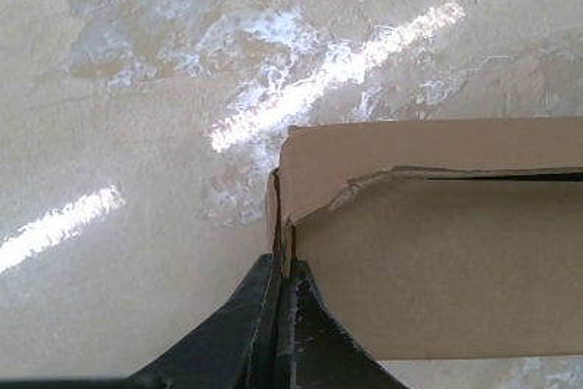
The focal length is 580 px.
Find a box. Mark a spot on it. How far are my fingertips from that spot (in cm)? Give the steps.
Where the fingertips would meet: at (283, 270), depth ≈ 14.8 cm
Box: at (471, 237), depth ≈ 16.8 cm
Forward = object depth - fingertip depth = 16.8 - 14.8 = 2.0 cm
Right of the fingertips ≈ 5.4 cm
Down from the fingertips ≈ -0.6 cm
Straight-line distance = √(forward² + right² + down²) = √(2.0² + 5.4² + (-0.6)²) = 5.8 cm
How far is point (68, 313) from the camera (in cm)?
23.5
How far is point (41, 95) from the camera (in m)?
0.238
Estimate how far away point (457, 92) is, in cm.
25.4
